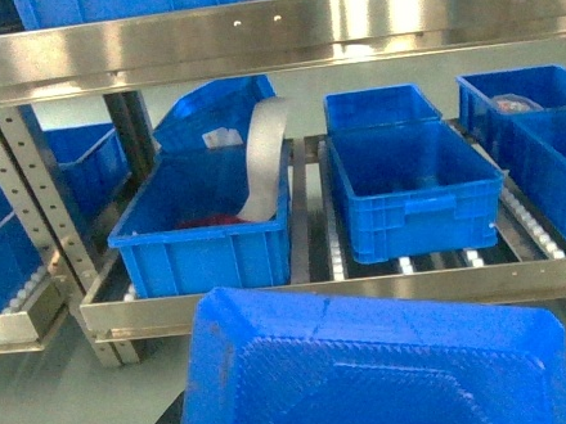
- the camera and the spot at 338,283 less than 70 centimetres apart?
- nope
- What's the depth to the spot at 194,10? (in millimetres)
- about 758 millimetres
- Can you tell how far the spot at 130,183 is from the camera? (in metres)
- about 1.834 metres
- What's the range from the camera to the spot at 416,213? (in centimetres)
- about 108.3 centimetres
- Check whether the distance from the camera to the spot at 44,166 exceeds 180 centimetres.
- nope
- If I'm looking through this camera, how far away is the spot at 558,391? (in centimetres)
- about 6.0 centimetres
